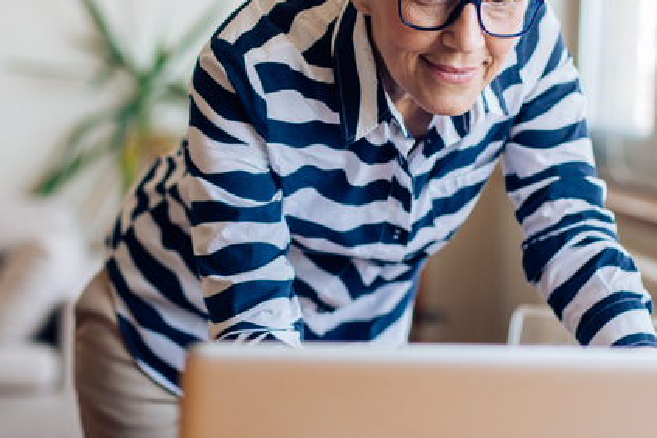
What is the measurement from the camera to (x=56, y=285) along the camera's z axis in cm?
345

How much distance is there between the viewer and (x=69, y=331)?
3.40m

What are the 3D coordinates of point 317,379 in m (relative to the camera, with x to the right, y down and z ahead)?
(-0.01, 0.09, 0.59)

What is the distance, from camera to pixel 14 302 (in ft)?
11.1

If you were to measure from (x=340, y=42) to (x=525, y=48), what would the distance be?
24cm

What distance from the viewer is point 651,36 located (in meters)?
3.32

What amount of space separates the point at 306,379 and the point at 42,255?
301cm

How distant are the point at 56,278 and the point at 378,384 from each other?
3014 mm

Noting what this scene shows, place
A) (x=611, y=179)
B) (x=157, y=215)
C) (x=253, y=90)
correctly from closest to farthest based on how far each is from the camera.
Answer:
(x=253, y=90) → (x=157, y=215) → (x=611, y=179)

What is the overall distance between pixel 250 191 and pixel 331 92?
0.16 metres

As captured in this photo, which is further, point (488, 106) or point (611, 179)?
point (611, 179)

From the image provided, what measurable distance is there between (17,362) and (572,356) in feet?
9.83

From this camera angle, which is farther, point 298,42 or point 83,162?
point 83,162

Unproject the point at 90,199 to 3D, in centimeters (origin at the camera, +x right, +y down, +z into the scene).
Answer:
(-102, -8, 435)

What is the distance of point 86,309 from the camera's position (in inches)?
59.5

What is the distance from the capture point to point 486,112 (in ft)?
3.93

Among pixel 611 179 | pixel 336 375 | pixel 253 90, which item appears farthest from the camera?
pixel 611 179

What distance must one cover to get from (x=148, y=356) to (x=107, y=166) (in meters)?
2.97

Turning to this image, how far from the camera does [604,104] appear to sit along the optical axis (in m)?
3.72

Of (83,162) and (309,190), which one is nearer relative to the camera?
(309,190)

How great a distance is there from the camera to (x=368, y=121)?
3.78 ft

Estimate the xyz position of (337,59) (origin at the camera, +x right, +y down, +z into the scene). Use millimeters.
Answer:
(11, -186, 1158)

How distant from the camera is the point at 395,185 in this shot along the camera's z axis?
1.20 meters
